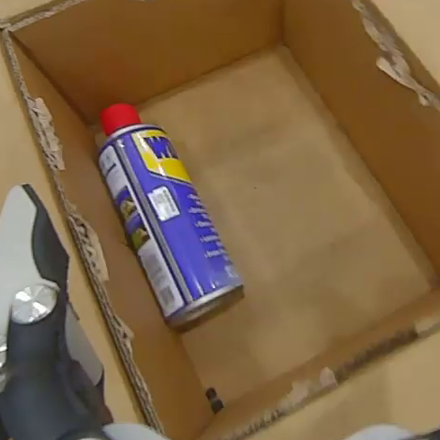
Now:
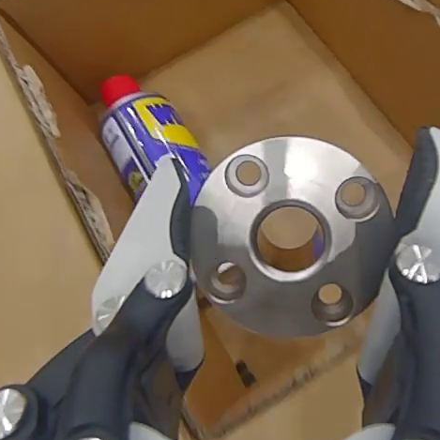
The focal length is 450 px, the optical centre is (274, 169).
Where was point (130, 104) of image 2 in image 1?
[130, 135]
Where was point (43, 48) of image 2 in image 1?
[51, 74]
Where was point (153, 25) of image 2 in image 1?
[157, 60]
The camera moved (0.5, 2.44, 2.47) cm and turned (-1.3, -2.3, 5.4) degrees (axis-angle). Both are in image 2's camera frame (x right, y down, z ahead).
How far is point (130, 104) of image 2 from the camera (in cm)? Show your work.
Same point in image 1: (130, 135)
Lens distortion: small
With the camera's turn undone = (130, 135) rotated by (1.3, 2.3, -5.4) degrees = (146, 138)
Disparity in y = 138 - 104 = 34 px
Pixels from centre = 138 - 169 = -31 px
Depth = (focal length · move down - pixels from centre · move ahead) / disparity = (450 · 2.44 - (-31) · 2.47) / 34 = (1098 - (-76.57)) / 34 = 1174.57 / 34 = 34.5 cm
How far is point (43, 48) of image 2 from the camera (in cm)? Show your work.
Same point in image 1: (51, 74)
Lens distortion: small
With the camera's turn undone = (51, 74) rotated by (1.3, 2.3, -5.4) degrees = (64, 86)
Disparity in y = 86 - 48 = 38 px
Pixels from centre = 86 - 169 = -83 px
Depth = (focal length · move down - pixels from centre · move ahead) / disparity = (450 · 2.44 - (-83) · 2.47) / 38 = (1098 - (-205.01)) / 38 = 1303.01 / 38 = 34.3 cm
